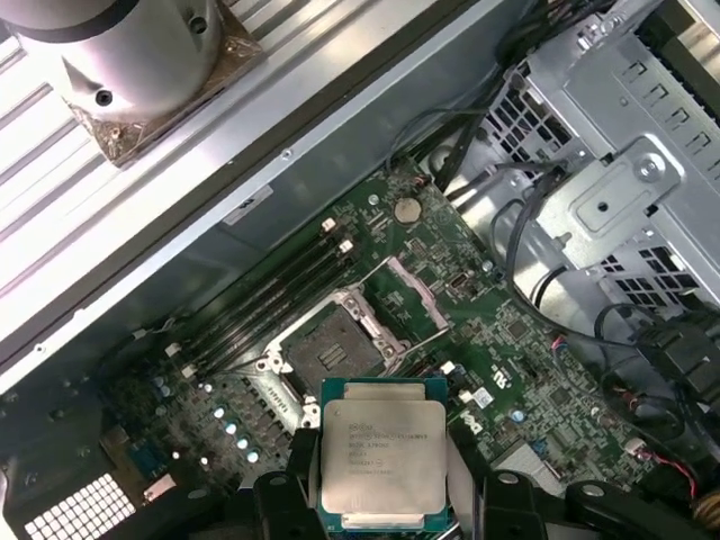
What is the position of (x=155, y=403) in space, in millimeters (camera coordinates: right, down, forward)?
(-154, 98, 338)

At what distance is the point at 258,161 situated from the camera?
0.648 feet

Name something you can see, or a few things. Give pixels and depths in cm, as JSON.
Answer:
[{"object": "thin silvery metal cpu cover", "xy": [423, 291], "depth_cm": 33.8}]

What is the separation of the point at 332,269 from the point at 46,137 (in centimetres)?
28.1

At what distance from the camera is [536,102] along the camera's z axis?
279mm

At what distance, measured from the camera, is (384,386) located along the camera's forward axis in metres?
0.16

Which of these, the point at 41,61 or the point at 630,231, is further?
the point at 41,61

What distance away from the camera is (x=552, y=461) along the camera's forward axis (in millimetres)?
330

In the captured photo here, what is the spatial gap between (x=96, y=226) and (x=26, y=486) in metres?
0.22

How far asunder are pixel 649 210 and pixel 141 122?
14.91 inches

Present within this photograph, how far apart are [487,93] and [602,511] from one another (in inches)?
12.20

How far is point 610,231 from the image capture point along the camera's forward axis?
0.26 m

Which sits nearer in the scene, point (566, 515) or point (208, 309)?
point (566, 515)

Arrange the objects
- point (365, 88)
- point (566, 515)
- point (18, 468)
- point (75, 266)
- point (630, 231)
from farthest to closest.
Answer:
point (75, 266) → point (630, 231) → point (18, 468) → point (365, 88) → point (566, 515)

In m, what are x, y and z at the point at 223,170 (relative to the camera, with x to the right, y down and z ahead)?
(-0.059, -0.046, 0.197)

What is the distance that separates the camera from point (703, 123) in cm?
26.2

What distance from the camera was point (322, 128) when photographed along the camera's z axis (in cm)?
19.8

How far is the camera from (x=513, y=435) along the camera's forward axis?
13.08 inches
